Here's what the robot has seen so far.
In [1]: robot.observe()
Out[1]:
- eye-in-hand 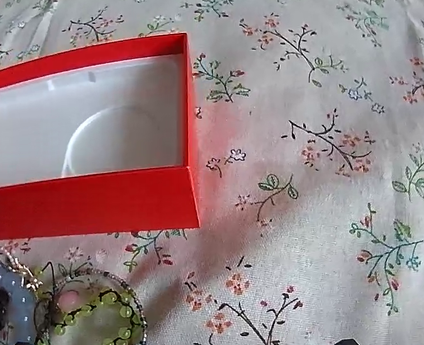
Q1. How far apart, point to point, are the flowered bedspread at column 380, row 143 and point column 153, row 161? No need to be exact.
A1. 14 cm

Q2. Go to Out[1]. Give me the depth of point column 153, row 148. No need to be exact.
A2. 16 cm

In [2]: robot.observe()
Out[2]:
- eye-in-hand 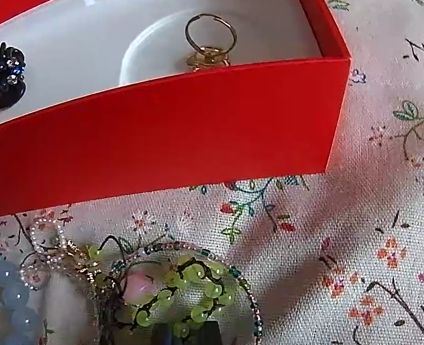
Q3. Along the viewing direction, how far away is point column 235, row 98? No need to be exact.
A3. 8 cm

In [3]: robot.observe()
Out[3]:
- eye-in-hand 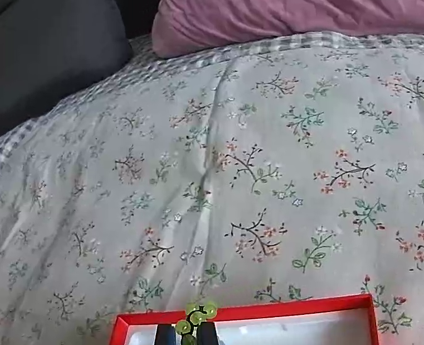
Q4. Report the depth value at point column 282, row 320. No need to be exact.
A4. 20 cm

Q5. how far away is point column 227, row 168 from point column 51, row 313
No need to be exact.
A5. 24 cm

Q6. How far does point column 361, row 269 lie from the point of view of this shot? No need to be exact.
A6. 25 cm

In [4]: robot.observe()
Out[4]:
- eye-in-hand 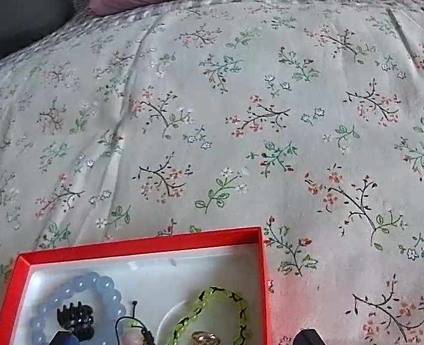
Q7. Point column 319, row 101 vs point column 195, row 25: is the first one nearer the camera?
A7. yes

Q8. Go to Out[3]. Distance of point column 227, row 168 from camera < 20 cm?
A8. no

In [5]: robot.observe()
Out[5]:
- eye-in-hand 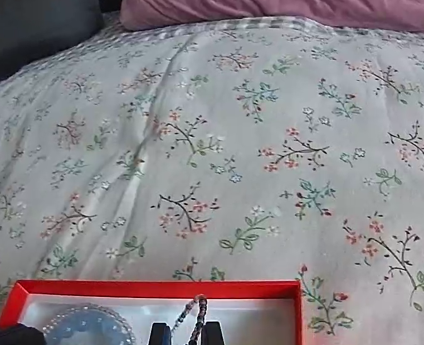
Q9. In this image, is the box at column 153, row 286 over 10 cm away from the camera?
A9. yes

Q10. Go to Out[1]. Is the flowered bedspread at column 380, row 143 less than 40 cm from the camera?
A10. yes

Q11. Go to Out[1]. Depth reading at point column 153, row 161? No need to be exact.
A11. 16 cm

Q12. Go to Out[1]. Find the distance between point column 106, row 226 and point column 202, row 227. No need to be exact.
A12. 5 cm

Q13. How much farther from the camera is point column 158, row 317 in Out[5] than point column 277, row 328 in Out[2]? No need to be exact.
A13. 8 cm

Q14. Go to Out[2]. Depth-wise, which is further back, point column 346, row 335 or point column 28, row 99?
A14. point column 28, row 99

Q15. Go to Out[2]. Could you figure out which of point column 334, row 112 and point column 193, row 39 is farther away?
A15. point column 193, row 39

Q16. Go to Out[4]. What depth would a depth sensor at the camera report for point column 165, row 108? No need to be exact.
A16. 35 cm

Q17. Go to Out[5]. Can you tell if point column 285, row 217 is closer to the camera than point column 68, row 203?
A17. yes

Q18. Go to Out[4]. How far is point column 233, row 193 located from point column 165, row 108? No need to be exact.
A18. 13 cm

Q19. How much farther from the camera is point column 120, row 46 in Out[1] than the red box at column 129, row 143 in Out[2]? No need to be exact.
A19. 8 cm

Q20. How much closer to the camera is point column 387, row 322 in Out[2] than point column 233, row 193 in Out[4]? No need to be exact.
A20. 19 cm

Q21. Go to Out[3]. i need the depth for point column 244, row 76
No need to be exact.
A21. 45 cm

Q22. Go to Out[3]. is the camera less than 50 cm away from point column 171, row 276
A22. yes

